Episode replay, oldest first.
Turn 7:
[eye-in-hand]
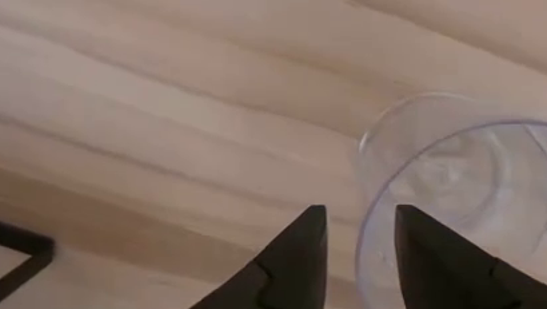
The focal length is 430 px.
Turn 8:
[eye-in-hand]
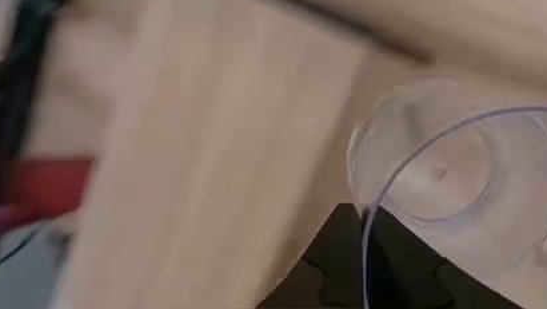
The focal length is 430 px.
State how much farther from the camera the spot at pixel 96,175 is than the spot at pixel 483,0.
7.3 centimeters
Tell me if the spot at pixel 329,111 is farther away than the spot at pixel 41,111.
no
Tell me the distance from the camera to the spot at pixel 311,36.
30.6 centimeters
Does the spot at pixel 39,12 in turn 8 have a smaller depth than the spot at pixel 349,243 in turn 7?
no
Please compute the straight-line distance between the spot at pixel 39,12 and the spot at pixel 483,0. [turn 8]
61.8 centimeters
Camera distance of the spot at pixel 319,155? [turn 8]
30.3 centimeters
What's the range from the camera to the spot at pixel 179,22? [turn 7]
19.1 centimeters
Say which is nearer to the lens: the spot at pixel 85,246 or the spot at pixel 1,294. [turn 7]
the spot at pixel 1,294
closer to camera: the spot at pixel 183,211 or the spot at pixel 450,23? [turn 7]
the spot at pixel 450,23
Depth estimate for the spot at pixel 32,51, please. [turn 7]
20.4 centimeters
